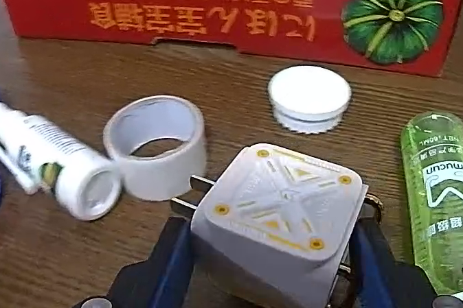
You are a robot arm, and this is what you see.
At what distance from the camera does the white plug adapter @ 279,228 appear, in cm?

10.8 centimetres

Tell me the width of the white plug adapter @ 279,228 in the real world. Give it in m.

0.042 metres

